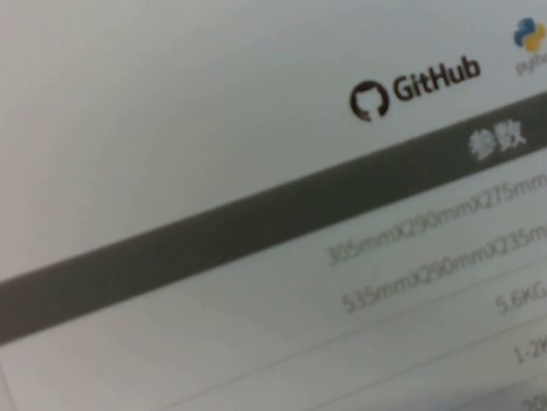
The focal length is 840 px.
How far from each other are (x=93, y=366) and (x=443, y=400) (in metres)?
0.047

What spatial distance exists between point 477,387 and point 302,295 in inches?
1.09

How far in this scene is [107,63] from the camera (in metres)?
0.111

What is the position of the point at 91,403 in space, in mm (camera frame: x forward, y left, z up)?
(108, 23, -25)

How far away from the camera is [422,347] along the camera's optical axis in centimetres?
11.4

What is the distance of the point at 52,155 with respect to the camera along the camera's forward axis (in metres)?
0.110

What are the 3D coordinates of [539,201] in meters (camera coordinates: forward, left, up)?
(0.117, -0.037, 0.001)

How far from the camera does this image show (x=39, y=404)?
0.108 metres

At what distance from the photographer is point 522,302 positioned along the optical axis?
0.381 feet

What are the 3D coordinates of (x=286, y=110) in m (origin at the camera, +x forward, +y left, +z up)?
(0.114, -0.002, 0.013)

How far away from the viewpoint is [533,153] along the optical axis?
0.118 m

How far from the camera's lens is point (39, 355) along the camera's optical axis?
10.8cm

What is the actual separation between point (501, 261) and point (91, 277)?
0.055 metres

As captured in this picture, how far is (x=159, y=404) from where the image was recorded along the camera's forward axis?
109mm

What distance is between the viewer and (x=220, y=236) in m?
0.111

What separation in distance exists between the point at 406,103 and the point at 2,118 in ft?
0.172

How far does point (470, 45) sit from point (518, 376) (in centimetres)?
4.7
